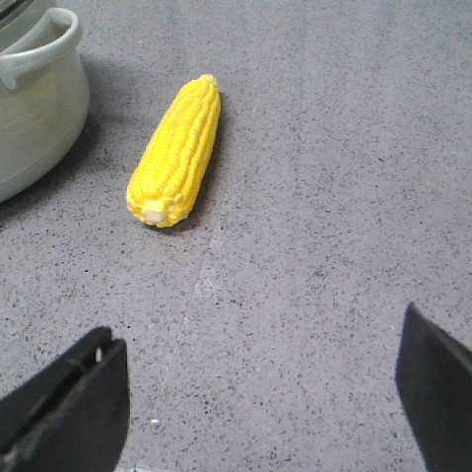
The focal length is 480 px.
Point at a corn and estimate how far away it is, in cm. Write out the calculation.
Position in the image: (165, 184)
Opposite edges: (151, 140), (208, 159)
Apparent size = √((208 - 151)² + (159 - 140)²) = 60 px
Physical size ≈ 4.6 cm
Distance = focal length × physical size / apparent size = 480 × 4.6 / 60 = 36.8 cm
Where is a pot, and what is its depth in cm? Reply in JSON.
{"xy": [13, 102], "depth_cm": 33.9}
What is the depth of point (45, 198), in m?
0.401
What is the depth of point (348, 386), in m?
0.288
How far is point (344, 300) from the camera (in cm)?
32.7
